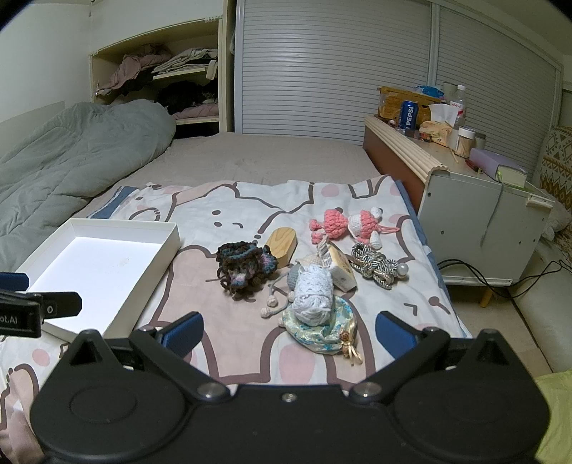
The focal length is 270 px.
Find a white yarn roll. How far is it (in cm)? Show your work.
Pixel: (314, 287)
Edges: (294, 292), (332, 299)
Size in pixels = sqrt((332 - 294)^2 + (299 - 292)^2) = 39 px
True size ≈ 4.6 cm
Depth = focal length * true size / size in pixels = 270 * 4.6 / 39 = 31.8 cm
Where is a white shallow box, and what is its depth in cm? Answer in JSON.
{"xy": [112, 261], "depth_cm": 42.3}
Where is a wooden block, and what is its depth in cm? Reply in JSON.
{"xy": [282, 242], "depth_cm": 45.0}
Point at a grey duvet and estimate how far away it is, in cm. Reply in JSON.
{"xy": [90, 145], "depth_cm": 75.0}
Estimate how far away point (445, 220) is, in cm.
48.3
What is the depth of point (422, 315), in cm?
32.7
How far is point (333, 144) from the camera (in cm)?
106.4
